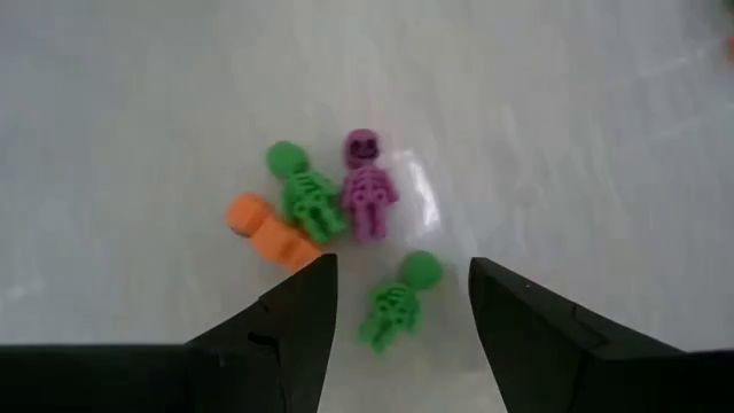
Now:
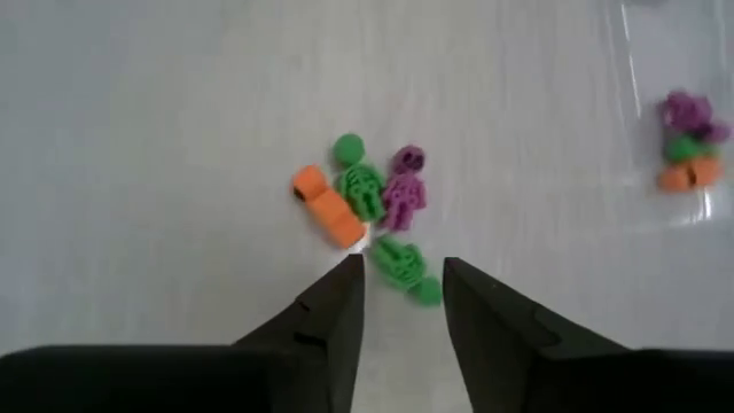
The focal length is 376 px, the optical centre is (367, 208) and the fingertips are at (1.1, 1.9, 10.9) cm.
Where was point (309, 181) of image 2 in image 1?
[243, 213]
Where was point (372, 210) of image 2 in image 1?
[324, 227]
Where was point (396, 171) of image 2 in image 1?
[350, 166]
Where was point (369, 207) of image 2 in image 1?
[320, 223]
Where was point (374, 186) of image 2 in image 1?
[321, 196]
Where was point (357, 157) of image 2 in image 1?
[295, 166]
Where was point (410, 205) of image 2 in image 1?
[379, 203]
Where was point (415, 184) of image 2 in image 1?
[378, 175]
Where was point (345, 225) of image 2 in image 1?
[292, 255]
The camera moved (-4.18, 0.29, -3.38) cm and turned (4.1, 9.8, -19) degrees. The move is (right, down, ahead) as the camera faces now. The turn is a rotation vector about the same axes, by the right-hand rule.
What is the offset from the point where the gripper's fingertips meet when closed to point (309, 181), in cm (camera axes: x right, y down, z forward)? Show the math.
Same point in image 1: (243, 213)
Lens distortion: small
Without the rotation = (243, 213) rotated by (-4.1, -9.8, 19) degrees = (169, 186)
Shift in x = 169 − 309 = -140 px
Pixels from centre = 169 − 367 = -198 px
Depth = (focal length × move right − pixels from centre × move ahead) / shift = (376 × (-4.18) − (-198) × (-3.38)) / (-140) = (-1571.68 − 669.24) / (-140) = -2240.92 / (-140) = 16.0 cm
Right of the camera = (x − centre x) × depth / focal length = (309 − 367) × 16.0 / 376 = -2.5 cm
Down from the camera = (y − centre y) × depth / focal length = (181 − 208) × 16.0 / 376 = -1.1 cm
Offset = (right, down, depth) − fingertips = (-2.5, -1.1, 16.0) − (1.1, 1.9, 10.9) = (-3.6, -3.0, 5.1) cm
Is that point where the fingertips would close? no
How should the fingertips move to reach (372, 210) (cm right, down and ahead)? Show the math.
Same point in image 1: (324, 227)
Lens distortion: small
Without the rotation = (324, 227) rotated by (-4.1, -9.8, 19) degrees = (249, 228)
Shift in x = 249 − 372 = -123 px
Pixels from centre = 249 − 367 = -118 px
Depth = (focal length × move right − pixels from centre × move ahead) / shift = (376 × (-4.18) − (-118) × (-3.38)) / (-123) = (-1571.68 − 398.84) / (-123) = -1970.52 / (-123) = 16.0 cm
Right of the camera = (x − centre x) × depth / focal length = (372 − 367) × 16.0 / 376 = 0.2 cm
Down from the camera = (y − centre y) × depth / focal length = (210 − 208) × 16.0 / 376 = 0.1 cm
Offset = (right, down, depth) − fingertips = (0.2, 0.1, 16.0) − (1.1, 1.9, 10.9) = (-0.9, -1.8, 5.1) cm
Is that point where the fingertips would close? no
